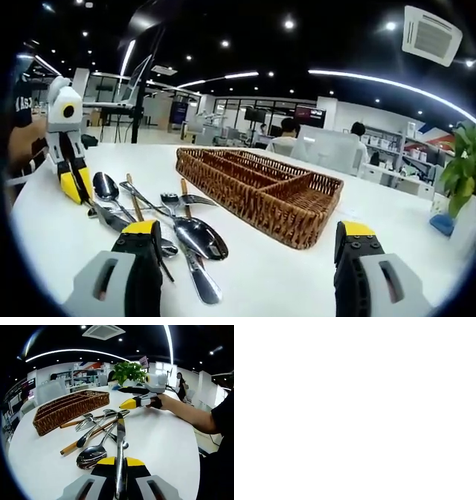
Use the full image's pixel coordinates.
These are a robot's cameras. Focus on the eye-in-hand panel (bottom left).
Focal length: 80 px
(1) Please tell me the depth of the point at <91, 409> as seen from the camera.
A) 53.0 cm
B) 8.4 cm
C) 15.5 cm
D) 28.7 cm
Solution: D)
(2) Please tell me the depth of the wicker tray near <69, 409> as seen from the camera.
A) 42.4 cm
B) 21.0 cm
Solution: B)
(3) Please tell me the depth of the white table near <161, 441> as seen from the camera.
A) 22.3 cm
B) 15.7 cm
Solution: B)
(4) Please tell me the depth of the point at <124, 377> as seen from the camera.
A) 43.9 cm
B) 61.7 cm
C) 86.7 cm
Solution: B)
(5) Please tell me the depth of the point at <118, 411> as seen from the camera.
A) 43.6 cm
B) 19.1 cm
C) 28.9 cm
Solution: C)
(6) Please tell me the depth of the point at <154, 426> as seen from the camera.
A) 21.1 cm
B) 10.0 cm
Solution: A)
